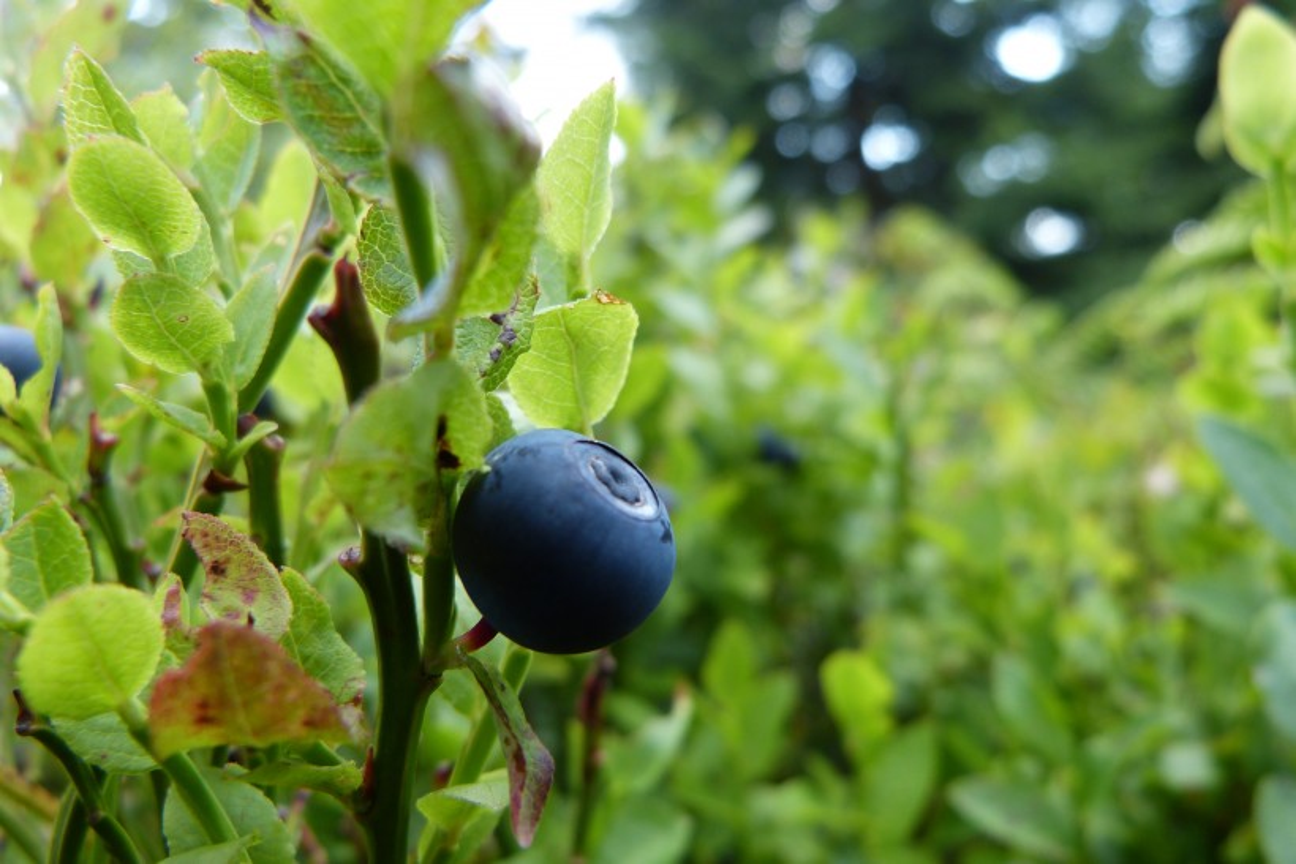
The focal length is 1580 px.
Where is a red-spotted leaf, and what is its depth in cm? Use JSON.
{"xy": [239, 697], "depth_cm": 5.8}
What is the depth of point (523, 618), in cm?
6.0
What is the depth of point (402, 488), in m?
0.06
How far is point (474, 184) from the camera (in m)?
0.05
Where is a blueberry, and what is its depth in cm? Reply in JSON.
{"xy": [563, 542], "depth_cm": 6.0}
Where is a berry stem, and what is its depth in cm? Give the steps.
Location: (294, 297)
Edge pixels: (245, 413), (323, 187)
Apparent size = sqrt((323 - 245)**2 + (413 - 187)**2) = 239 px
Actual size ~ 1.1 cm
Distance = focal length * actual size / apparent size = 1580 * 1.1 / 239 = 7.3 cm
